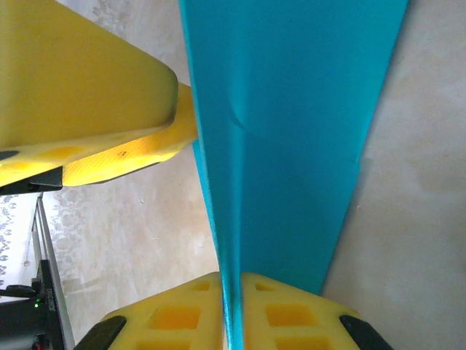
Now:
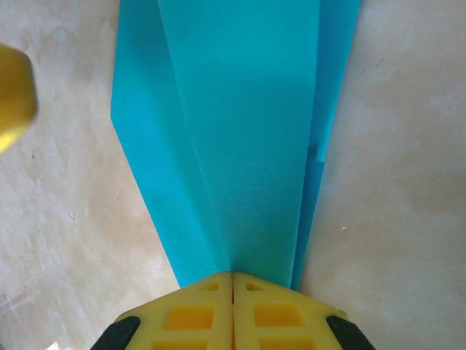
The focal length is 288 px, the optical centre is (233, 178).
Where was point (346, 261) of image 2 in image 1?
[358, 238]
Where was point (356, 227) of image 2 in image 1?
[369, 205]
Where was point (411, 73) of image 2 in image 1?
[426, 67]
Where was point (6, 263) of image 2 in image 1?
[86, 242]
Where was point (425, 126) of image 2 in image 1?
[436, 112]
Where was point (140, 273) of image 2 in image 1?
[184, 251]
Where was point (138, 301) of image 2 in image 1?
[179, 277]
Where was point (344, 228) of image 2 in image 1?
[358, 207]
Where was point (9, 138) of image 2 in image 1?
moved
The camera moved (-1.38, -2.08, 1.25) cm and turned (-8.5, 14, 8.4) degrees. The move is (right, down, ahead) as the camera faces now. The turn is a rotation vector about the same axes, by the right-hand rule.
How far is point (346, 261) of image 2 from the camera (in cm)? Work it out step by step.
Match in image 1: (358, 238)
Lens distortion: small
Corrected for the turn = (358, 238) rotated by (8.5, -14, -8.4) degrees = (284, 179)
Disparity in y = 179 − 261 = -82 px
Pixels from centre = 179 − 178 = 1 px
Depth = (focal length × move down − pixels from centre × move ahead) / disparity = (288 × (-2.08) − 1 × 1.25) / (-82) = (-599.04 − 1.25) / (-82) = -600.29 / (-82) = 7.3 cm
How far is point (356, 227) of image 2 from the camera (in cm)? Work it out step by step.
Match in image 1: (369, 205)
Lens distortion: small
Corrected for the turn = (369, 205) rotated by (8.5, -14, -8.4) degrees = (290, 148)
Disparity in y = 148 − 227 = -79 px
Pixels from centre = 148 − 178 = -30 px
Depth = (focal length × move down − pixels from centre × move ahead) / disparity = (288 × (-2.08) − (-30) × 1.25) / (-79) = (-599.04 − (-37.5)) / (-79) = -561.54 / (-79) = 7.1 cm
